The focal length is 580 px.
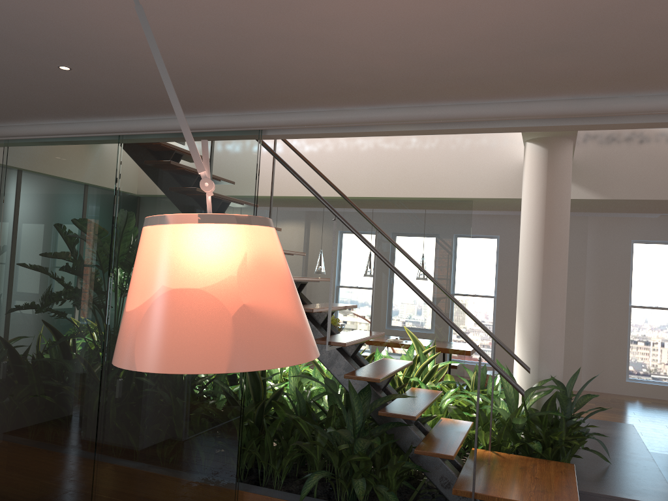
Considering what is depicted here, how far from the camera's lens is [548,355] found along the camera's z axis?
12.8 feet

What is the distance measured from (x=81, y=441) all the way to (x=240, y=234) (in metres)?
2.98

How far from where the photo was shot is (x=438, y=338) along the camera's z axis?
512cm

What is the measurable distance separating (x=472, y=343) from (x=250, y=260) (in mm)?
2120

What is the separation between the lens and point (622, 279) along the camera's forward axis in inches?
345

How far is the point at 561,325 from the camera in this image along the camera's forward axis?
3.94 meters

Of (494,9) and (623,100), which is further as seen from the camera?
(623,100)

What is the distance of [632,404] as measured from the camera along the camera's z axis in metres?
7.97

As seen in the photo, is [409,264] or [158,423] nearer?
[158,423]

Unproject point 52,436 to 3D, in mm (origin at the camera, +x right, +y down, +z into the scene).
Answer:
(-1665, 1098, 3422)

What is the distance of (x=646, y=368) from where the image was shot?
8.64 meters

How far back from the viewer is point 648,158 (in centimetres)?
448

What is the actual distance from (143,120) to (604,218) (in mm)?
7726

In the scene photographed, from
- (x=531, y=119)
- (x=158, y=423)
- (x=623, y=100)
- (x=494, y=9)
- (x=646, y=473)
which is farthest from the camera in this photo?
(x=646, y=473)

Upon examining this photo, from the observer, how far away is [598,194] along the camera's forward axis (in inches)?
181

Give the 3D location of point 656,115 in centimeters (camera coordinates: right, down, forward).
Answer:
(137, -57, 245)

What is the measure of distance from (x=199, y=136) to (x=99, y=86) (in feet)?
2.06

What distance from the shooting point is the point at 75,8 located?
72.9 inches

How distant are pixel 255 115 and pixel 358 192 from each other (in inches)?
95.8

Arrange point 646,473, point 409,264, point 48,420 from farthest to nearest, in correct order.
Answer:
1. point 409,264
2. point 646,473
3. point 48,420

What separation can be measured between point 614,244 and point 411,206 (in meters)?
5.05

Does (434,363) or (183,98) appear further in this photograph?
(434,363)

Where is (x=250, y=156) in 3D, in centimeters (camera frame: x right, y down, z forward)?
(-44, -50, 306)
